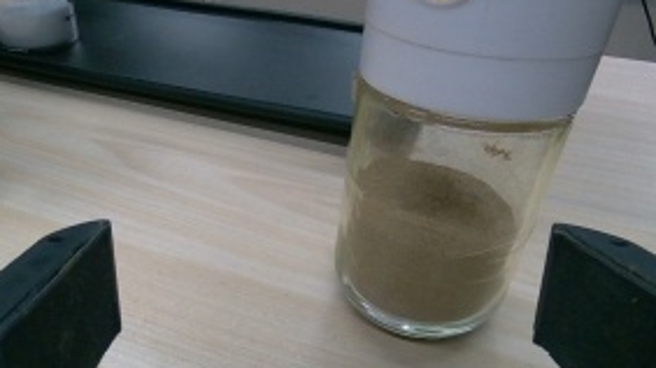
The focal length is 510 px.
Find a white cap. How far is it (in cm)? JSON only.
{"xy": [489, 19], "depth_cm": 10.7}
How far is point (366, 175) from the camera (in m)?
0.146
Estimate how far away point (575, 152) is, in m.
0.293
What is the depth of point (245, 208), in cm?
23.0
